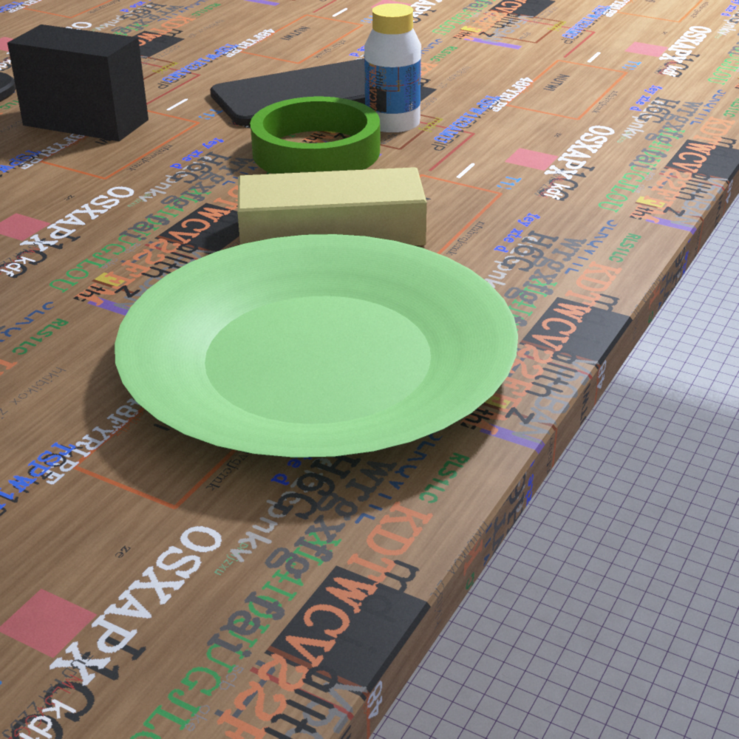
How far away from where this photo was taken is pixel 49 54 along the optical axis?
0.867m

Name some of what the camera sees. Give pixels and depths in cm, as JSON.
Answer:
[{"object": "plate", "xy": [316, 345], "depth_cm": 65.2}]

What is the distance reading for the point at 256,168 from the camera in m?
0.847

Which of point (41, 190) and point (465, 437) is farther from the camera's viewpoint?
point (41, 190)

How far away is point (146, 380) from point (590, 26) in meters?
0.662

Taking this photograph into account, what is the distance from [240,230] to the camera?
2.400 ft

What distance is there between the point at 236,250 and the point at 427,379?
0.159 metres

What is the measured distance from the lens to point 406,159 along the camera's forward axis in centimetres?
85.7

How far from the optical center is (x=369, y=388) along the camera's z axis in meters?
0.618

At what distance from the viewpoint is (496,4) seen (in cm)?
114.0

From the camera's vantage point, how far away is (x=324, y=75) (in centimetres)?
97.2

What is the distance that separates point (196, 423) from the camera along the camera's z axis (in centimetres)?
57.4

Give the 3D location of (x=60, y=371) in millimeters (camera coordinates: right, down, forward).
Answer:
(-168, 1, 641)

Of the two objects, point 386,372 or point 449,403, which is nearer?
point 449,403

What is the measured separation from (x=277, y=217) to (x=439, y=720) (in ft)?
2.923

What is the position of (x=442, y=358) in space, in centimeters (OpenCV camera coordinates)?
(3.9, -0.6, 63.6)

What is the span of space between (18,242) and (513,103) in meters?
0.406

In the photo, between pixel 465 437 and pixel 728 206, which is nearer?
pixel 465 437
